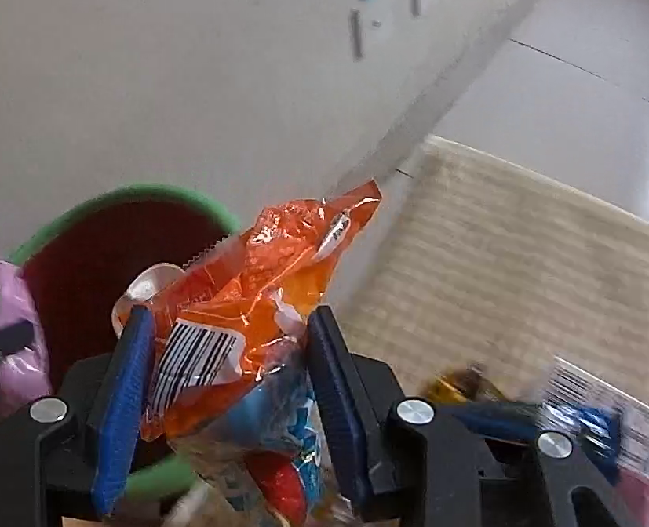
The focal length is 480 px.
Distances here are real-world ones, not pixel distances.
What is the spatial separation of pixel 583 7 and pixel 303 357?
63.37 inches

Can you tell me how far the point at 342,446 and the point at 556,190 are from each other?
0.330m

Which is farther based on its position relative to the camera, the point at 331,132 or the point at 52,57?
the point at 331,132

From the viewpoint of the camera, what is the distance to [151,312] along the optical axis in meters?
0.116

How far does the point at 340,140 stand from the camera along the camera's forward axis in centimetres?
77.4

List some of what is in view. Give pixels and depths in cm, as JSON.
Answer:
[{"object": "orange snack bag", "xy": [252, 302], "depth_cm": 11.9}, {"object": "pale checked cloth", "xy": [581, 255], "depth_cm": 31.6}, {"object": "bin", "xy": [142, 200], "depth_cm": 35.6}]

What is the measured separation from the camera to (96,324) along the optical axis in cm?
43.4

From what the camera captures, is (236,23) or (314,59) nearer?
(236,23)

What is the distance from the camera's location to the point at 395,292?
0.321m

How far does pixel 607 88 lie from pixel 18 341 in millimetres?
1298

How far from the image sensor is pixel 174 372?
10.6 centimetres

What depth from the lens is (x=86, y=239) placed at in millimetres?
376

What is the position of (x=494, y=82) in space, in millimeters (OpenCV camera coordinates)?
(431, -419, 1069)

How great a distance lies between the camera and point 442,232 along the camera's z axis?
1.118ft

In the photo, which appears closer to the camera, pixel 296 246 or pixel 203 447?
pixel 203 447

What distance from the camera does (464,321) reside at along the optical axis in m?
0.305

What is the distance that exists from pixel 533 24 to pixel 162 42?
1184mm

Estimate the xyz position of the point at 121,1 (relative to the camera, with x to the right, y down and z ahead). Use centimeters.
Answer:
(-17.7, -23.6, 36.1)
